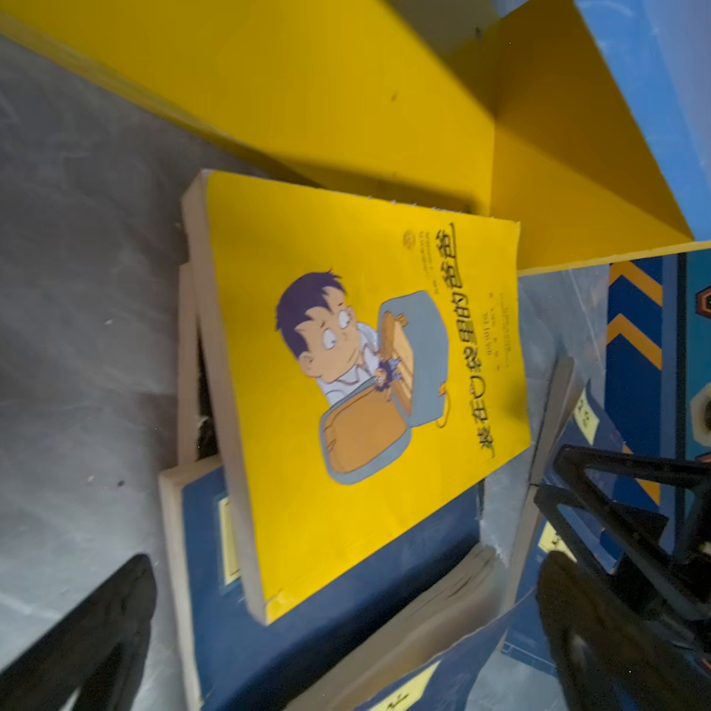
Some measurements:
For alignment with the yellow book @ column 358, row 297, how should the TCP move across and up or down in its own frame? Answer: right 0.6 cm / up 2.8 cm
how far till the fingertips are even with the yellow label @ column 420, row 677 Answer: 4.4 cm
Could you work out how far sideways the hand must move to line up with the yellow label @ column 420, row 677? Answer: right 3.6 cm
